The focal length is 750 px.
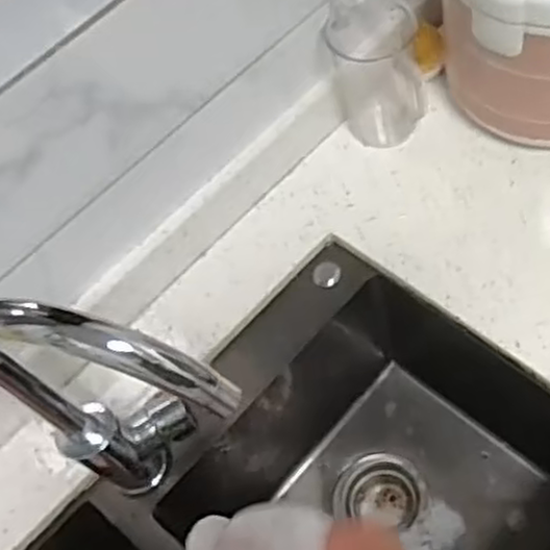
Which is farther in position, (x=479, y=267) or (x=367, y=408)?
(x=367, y=408)

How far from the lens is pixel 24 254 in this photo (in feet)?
2.18

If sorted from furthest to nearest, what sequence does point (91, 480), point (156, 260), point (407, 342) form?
point (407, 342)
point (156, 260)
point (91, 480)

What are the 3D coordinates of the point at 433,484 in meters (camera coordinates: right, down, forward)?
(0.189, 0.251, 0.868)

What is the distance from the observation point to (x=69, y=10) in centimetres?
63.3

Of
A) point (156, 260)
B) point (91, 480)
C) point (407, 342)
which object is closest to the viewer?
point (91, 480)

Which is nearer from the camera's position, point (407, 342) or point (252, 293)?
point (252, 293)

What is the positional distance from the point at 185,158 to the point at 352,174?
0.616 feet

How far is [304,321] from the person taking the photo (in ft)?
2.57

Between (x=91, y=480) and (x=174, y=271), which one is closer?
(x=91, y=480)

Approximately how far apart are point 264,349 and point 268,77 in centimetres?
26.7

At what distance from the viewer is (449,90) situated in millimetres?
822

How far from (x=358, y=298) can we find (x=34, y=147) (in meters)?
0.33

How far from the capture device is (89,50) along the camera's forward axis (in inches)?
23.77

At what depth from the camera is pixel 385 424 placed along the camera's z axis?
89.6 centimetres

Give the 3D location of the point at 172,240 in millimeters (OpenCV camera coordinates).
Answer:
(-94, -32, 768)

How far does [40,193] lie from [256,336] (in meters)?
0.24

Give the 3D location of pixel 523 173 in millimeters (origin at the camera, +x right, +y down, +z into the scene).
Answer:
(266, -109, 780)

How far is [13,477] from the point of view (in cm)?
72.7

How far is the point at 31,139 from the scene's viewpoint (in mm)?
615

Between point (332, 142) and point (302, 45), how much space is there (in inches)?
4.89

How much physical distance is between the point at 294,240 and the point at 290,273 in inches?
1.58

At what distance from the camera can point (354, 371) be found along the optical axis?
91.2cm
